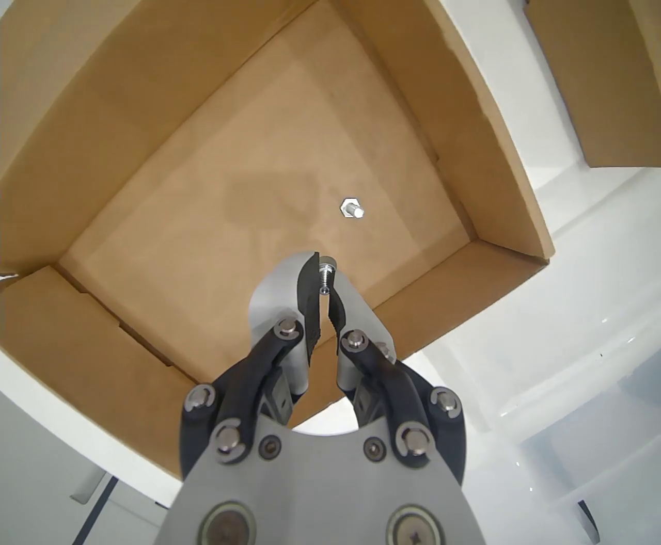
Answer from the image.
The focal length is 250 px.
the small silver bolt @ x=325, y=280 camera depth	13.3 centimetres
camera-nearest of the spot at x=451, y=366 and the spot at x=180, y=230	the spot at x=180, y=230
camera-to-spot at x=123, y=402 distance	18.5 centimetres
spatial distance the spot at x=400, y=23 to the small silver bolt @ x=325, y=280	13.8 centimetres
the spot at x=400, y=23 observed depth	11.8 centimetres
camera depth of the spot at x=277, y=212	18.8 centimetres
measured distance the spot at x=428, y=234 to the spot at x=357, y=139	9.1 centimetres
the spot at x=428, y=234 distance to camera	19.8 centimetres
